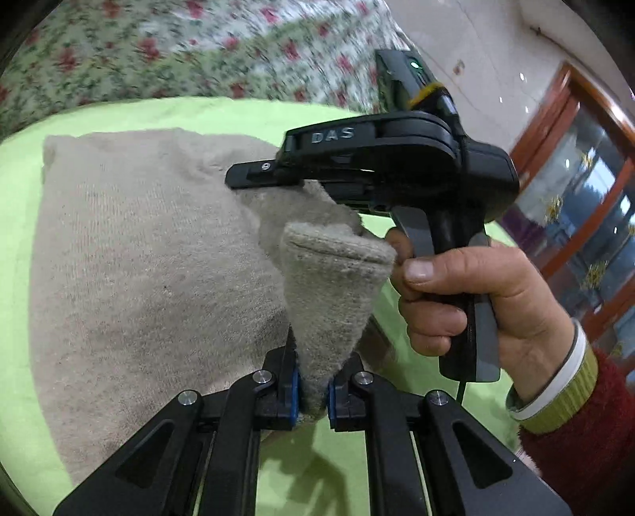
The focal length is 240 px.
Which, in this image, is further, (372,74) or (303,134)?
(372,74)

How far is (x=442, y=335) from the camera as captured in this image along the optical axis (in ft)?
0.407

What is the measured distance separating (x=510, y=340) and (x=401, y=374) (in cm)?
10.6

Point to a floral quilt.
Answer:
[159,52]

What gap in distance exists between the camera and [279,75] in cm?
38.3

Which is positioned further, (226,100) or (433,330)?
(226,100)

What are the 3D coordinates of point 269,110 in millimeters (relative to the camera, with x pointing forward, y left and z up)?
(387, 81, 290)

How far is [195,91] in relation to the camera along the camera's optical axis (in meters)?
0.313

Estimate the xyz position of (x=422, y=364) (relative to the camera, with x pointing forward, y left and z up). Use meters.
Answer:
(0.206, -0.106, -0.095)

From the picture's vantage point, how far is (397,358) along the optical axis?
199 mm

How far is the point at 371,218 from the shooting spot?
0.306m

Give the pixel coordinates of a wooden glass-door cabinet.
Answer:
(576, 206)

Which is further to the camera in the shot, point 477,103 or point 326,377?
point 477,103

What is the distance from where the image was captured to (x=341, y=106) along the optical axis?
52.4 centimetres

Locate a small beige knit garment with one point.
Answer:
(139,254)

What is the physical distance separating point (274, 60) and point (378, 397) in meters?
0.532

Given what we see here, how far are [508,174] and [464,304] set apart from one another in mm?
77

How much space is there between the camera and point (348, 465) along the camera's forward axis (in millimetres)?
136

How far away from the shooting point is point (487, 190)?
94mm

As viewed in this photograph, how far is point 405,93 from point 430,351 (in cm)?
15.5

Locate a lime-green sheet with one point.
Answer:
(24,222)
